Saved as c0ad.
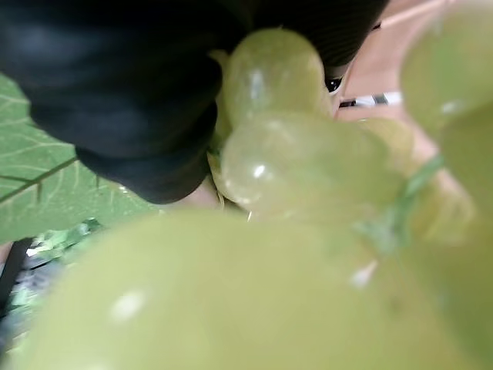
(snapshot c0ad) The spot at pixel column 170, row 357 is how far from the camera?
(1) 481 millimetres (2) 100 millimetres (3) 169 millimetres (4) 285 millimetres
2
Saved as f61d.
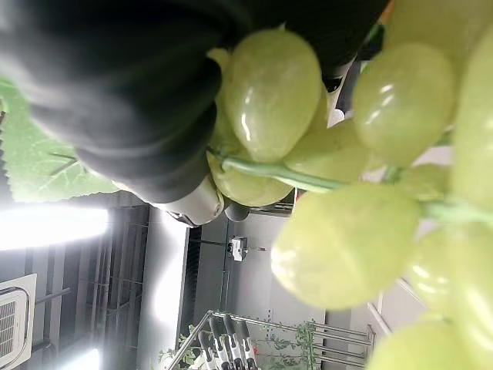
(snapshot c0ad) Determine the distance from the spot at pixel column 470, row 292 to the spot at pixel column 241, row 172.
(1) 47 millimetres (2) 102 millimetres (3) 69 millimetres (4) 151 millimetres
2
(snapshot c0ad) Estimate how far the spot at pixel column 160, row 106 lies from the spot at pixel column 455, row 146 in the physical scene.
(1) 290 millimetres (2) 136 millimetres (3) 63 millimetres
2
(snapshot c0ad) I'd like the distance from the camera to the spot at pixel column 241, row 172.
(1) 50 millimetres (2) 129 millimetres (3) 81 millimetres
3
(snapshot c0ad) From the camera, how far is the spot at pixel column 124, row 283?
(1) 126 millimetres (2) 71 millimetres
1
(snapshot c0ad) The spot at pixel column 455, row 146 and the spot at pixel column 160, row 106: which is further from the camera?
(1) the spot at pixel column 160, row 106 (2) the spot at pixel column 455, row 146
2
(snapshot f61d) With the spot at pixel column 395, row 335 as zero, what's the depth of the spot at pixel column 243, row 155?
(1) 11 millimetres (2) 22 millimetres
2
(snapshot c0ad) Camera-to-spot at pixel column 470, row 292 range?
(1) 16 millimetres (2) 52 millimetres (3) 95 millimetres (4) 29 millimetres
3
